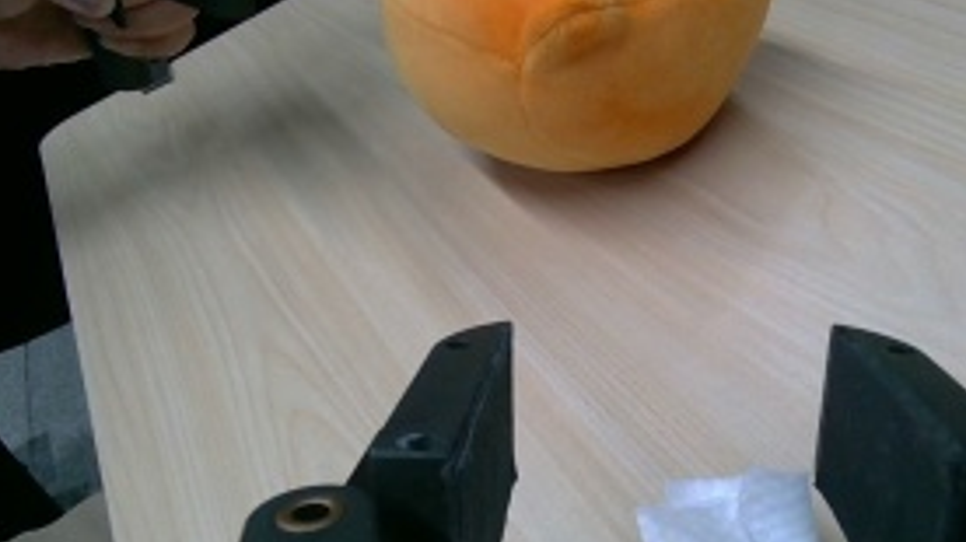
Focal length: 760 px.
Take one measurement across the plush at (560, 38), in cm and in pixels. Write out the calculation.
Physical size ~ 12.5 cm
Endpoints: (386, 38), (754, 38)
Apparent size = 754 - 386 = 368 px
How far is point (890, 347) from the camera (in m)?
0.10
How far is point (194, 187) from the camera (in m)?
0.39
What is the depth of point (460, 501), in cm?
7.3
